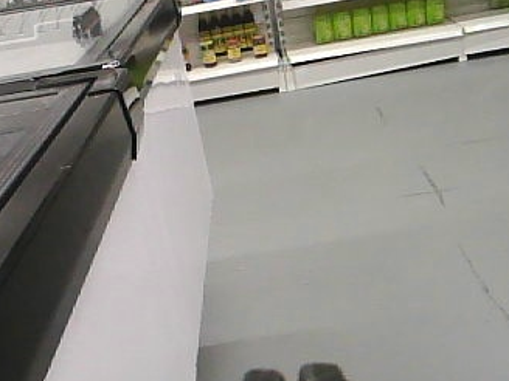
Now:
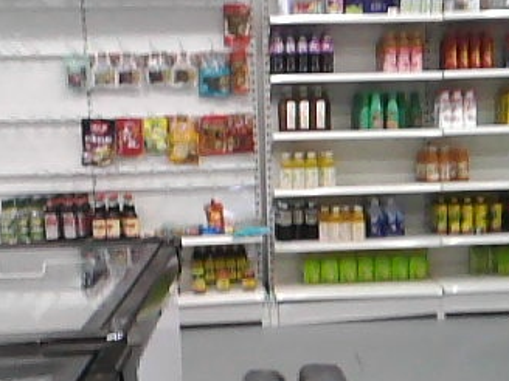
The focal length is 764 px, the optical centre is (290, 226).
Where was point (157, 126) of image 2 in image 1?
out of view
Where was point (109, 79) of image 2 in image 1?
out of view
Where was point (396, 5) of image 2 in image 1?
out of view
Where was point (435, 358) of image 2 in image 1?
[458, 100]
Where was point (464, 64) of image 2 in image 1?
out of view
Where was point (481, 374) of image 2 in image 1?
[507, 109]
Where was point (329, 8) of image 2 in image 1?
out of view
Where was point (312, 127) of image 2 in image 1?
out of view
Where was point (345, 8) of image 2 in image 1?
out of view
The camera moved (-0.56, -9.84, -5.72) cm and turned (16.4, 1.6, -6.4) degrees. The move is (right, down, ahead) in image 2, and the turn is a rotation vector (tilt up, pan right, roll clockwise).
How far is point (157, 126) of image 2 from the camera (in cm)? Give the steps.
Same point in image 1: out of view, so can't triangulate
Depth ≈ 422.9 cm
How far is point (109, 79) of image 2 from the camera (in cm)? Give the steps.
Same point in image 1: out of view, so can't triangulate
Depth ≈ 419.2 cm
